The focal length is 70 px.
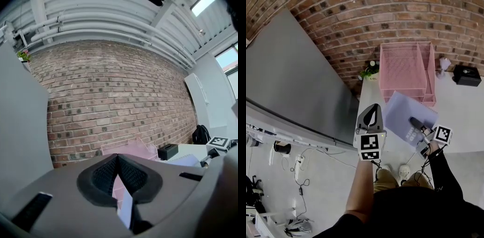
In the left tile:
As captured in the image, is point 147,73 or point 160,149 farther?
point 147,73

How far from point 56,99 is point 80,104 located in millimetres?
232

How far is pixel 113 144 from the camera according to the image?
54.8 centimetres

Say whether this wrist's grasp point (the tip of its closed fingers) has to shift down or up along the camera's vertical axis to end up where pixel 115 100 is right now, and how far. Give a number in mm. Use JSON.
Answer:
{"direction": "up", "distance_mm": 224}

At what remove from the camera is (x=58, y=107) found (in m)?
0.473

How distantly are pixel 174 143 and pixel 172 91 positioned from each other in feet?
2.590

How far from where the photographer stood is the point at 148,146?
0.589 meters

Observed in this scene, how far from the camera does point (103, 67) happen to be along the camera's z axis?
0.650m

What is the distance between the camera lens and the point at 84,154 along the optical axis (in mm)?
477

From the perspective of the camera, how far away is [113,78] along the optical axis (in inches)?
25.91

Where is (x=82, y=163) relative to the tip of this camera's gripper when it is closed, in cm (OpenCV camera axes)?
(-5.0, -0.3, -4.4)

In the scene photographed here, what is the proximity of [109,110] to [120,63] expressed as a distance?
0.617 meters

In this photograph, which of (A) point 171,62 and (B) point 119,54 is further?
(A) point 171,62

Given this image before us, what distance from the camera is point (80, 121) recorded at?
51.2 centimetres

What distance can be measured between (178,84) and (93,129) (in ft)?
5.341

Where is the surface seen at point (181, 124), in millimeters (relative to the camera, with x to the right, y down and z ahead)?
(932, 88, 853)

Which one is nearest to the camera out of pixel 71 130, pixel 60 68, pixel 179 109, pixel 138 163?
pixel 138 163

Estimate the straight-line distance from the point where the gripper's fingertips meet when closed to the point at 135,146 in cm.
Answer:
53.2

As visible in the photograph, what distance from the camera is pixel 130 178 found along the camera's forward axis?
0.065 meters

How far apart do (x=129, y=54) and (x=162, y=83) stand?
655mm

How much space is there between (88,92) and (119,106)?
0.302 metres

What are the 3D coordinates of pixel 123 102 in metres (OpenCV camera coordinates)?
(0.036, -0.158, 0.640)

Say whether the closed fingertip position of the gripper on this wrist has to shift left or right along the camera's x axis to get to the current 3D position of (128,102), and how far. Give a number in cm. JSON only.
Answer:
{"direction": "right", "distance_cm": 8.2}

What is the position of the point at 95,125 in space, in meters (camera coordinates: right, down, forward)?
(-0.182, 0.050, 0.540)

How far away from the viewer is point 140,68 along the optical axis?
802 millimetres

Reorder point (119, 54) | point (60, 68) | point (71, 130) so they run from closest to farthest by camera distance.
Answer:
point (71, 130) < point (60, 68) < point (119, 54)

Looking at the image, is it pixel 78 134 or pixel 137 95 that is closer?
pixel 78 134
